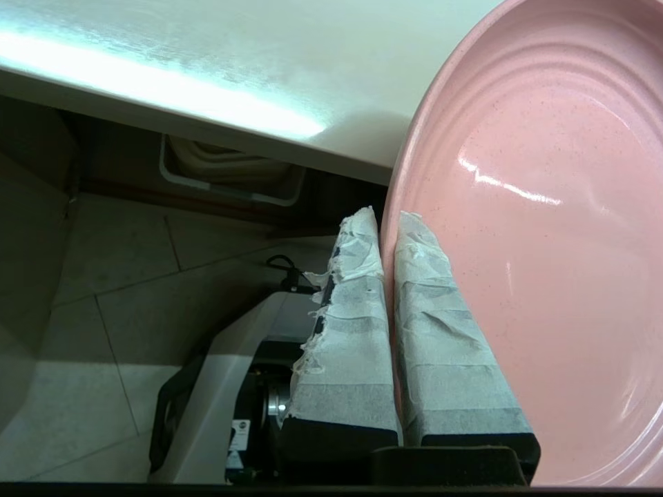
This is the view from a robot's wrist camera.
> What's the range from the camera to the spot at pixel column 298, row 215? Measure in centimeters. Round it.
99 centimeters
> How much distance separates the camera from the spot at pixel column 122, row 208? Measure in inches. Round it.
39 inches
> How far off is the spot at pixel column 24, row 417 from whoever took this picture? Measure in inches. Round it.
37 inches
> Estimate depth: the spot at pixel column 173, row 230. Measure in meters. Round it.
1.04 meters
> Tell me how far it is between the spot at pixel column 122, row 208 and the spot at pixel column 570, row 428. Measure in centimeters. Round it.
101 centimeters
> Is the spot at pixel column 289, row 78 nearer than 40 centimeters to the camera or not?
yes
